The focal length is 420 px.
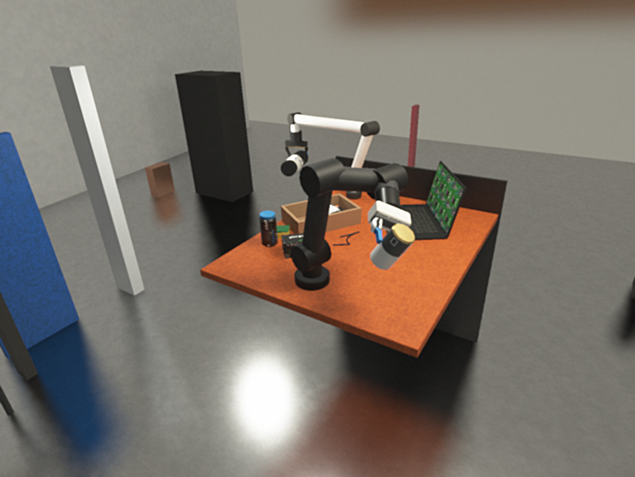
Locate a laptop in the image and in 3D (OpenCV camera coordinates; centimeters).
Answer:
(437, 207), at (52.9, -13.8, 183.6)

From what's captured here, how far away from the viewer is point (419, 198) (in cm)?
206.5

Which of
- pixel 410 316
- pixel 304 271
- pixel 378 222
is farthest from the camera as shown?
pixel 304 271

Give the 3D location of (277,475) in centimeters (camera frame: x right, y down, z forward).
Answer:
(-15.5, 91.1, 161.0)

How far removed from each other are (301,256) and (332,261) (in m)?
0.241

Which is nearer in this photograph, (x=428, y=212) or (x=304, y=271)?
(x=304, y=271)

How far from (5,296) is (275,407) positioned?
1.506 metres

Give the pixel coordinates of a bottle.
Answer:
(294, 163)

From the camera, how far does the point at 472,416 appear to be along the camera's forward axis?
5.950 feet

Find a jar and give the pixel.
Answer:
(268, 228)

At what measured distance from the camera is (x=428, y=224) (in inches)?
70.58

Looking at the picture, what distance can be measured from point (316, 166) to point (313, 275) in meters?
0.397

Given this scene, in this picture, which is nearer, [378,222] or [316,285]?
[378,222]

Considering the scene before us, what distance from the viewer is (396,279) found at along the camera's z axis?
144.6cm

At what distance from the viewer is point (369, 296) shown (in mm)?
1360

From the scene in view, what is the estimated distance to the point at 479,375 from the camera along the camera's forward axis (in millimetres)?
2021

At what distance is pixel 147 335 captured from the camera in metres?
2.362

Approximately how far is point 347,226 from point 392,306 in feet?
1.925

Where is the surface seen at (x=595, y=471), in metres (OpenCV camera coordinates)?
(1.056, 0.881, 1.582)

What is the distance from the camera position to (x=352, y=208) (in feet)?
6.120

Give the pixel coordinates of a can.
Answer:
[392, 246]
